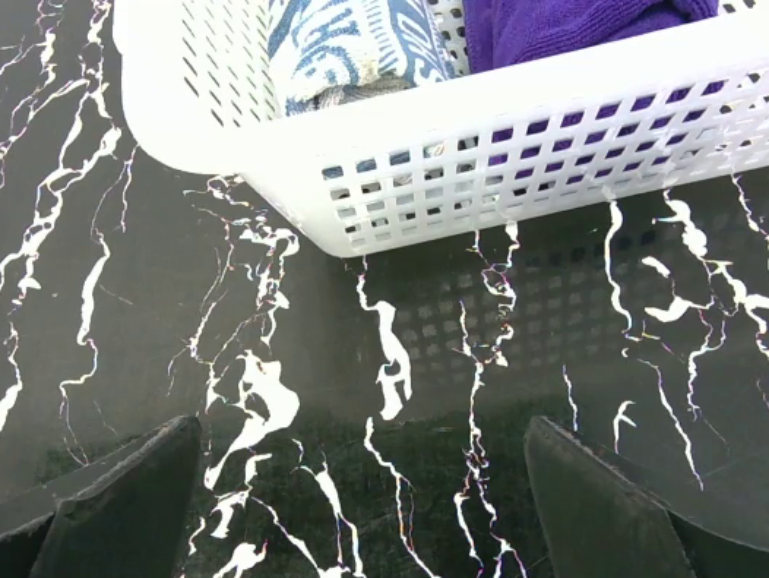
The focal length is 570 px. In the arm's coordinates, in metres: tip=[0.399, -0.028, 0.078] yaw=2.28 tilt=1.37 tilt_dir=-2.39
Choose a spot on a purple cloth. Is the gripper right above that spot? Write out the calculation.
Purple cloth: pixel (509, 32)
Where the gripper would land: (394, 496)
Error right in the picture ≈ 0.056 m
Error up in the picture ≈ 0.153 m
Picture right, in the arm's axes = (cos(yaw), sin(yaw)) = (cos(2.28), sin(2.28)) = (-0.651, 0.759)
Picture up, in the arm's axes = (-sin(yaw), cos(yaw)) = (-0.759, -0.651)
Move = error right × picture right + error up × picture up = 0.056 × (-0.651, 0.759) + 0.153 × (-0.759, -0.651) = (-0.153, -0.057) m
Goal = tip + move = (0.399, -0.028) + (-0.153, -0.057) = (0.246, -0.085) m
Distance to move = √((-0.153)² + (-0.057)²) = 0.163 m
Lined up (within 0.02 m)? 0.163 ≥ 0.02, so no
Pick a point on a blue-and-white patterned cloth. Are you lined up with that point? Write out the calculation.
Blue-and-white patterned cloth: pixel (336, 51)
Where the gripper would land: (394, 496)
Error right in the picture ≈ -0.004 m
Error up in the picture ≈ 0.130 m
Picture right, in the arm's axes = (cos(yaw), sin(yaw)) = (cos(2.28), sin(2.28)) = (-0.651, 0.759)
Picture up, in the arm's axes = (-sin(yaw), cos(yaw)) = (-0.759, -0.651)
Move = error right × picture right + error up × picture up = -0.004 × (-0.651, 0.759) + 0.130 × (-0.759, -0.651) = (-0.096, -0.088) m
Goal = tip + move = (0.399, -0.028) + (-0.096, -0.088) = (0.303, -0.116) m
Distance to move = √((-0.096)² + (-0.088)²) = 0.130 m
Lined up (within 0.02 m)? 0.130 ≥ 0.02, so no
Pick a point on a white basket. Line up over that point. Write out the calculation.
White basket: pixel (709, 98)
Where the gripper would land: (394, 496)
Error right in the picture ≈ 0.107 m
Error up in the picture ≈ 0.090 m
Picture right, in the arm's axes = (cos(yaw), sin(yaw)) = (cos(2.28), sin(2.28)) = (-0.651, 0.759)
Picture up, in the arm's axes = (-sin(yaw), cos(yaw)) = (-0.759, -0.651)
Move = error right × picture right + error up × picture up = 0.107 × (-0.651, 0.759) + 0.090 × (-0.759, -0.651) = (-0.138, 0.023) m
Goal = tip + move = (0.399, -0.028) + (-0.138, 0.023) = (0.261, -0.005) m
Distance to move = √((-0.138)² + 0.023²) = 0.140 m
Already lined up (within 0.02 m)? 0.140 ≥ 0.02, so no
